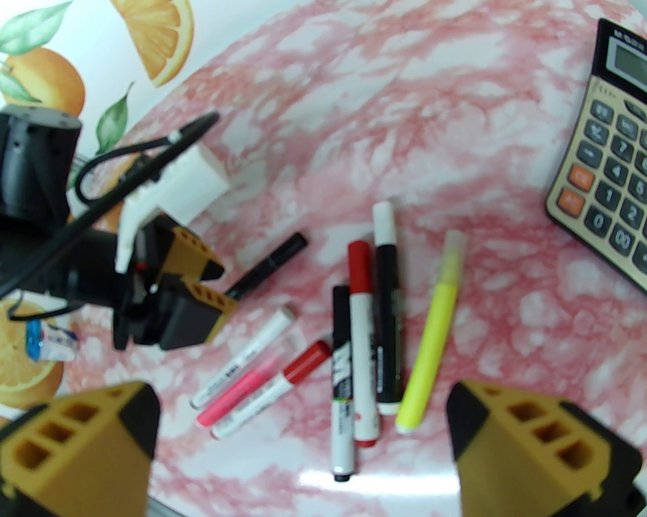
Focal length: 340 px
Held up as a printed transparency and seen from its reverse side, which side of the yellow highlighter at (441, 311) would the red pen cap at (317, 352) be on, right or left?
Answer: right
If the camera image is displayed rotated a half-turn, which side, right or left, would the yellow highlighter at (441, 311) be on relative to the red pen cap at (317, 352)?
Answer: left
